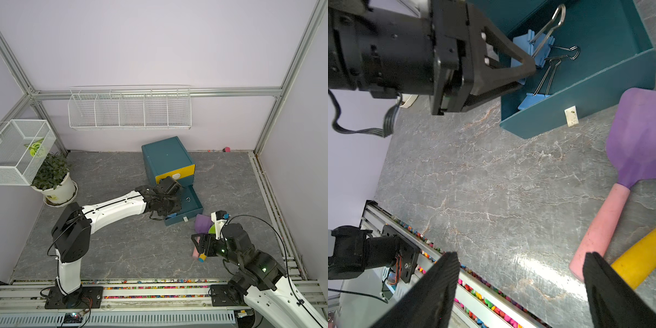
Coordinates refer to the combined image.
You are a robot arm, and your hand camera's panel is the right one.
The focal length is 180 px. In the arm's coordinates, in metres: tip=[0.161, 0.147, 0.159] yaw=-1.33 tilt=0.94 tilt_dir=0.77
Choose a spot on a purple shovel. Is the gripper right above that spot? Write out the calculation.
Purple shovel: at (652, 133)
Spot straight below the gripper: (586, 244)
Gap right in the image: about 0.075 m
Gap up in the image: about 0.105 m
Image right, in the arm's axes = (cos(yaw), sin(yaw)) = (cos(-1.33), sin(-1.33)) = (0.238, -0.971)
Image up, in the arm's axes = (-sin(yaw), cos(yaw)) = (0.971, 0.238)
Move = gap right * image right + gap up * image up = 0.075 * (0.238, -0.971) + 0.105 * (0.971, 0.238) = (0.120, -0.048) m
Goal = tip + move = (0.161, 0.147) + (0.120, -0.048) = (0.281, 0.099) m
Distance to move = sqrt(0.120^2 + (-0.048)^2) = 0.129 m
Lined up (within 0.02 m)? 0.129 >= 0.02, so no
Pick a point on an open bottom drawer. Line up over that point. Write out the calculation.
Open bottom drawer: at (596, 85)
Spot straight below the gripper: (586, 244)
Gap right in the image: about 0.034 m
Gap up in the image: about 0.151 m
Image right, in the arm's axes = (cos(yaw), sin(yaw)) = (cos(-1.33), sin(-1.33)) = (0.238, -0.971)
Image up, in the arm's axes = (-sin(yaw), cos(yaw)) = (0.971, 0.238)
Move = gap right * image right + gap up * image up = 0.034 * (0.238, -0.971) + 0.151 * (0.971, 0.238) = (0.155, 0.003) m
Goal = tip + move = (0.161, 0.147) + (0.155, 0.003) = (0.316, 0.150) m
Distance to move = sqrt(0.155^2 + 0.003^2) = 0.155 m
Already lined up (within 0.02 m)? 0.155 >= 0.02, so no
